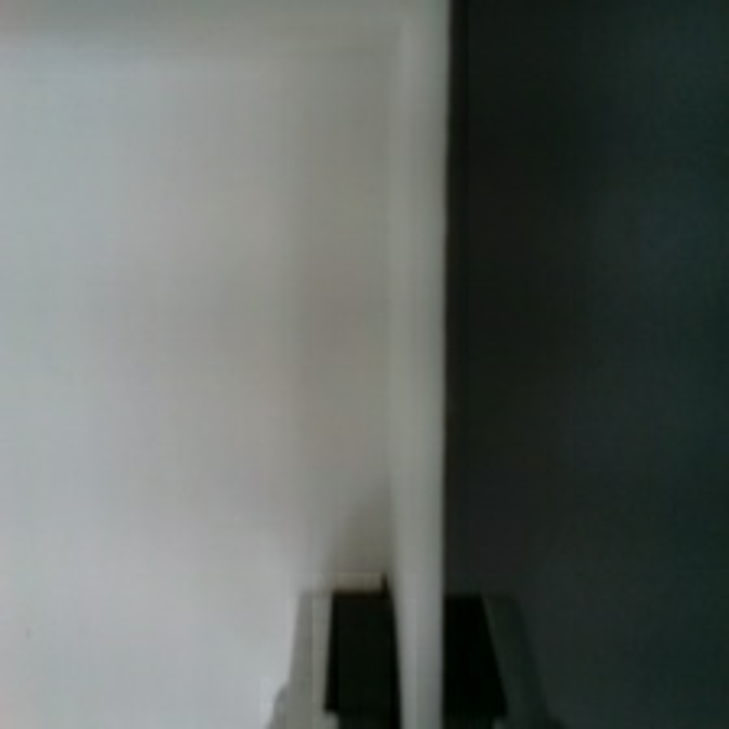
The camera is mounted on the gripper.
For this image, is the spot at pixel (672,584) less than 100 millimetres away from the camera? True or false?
False
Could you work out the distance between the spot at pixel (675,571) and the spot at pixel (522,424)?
Approx. 66 millimetres
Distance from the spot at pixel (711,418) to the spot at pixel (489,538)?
Approx. 81 millimetres
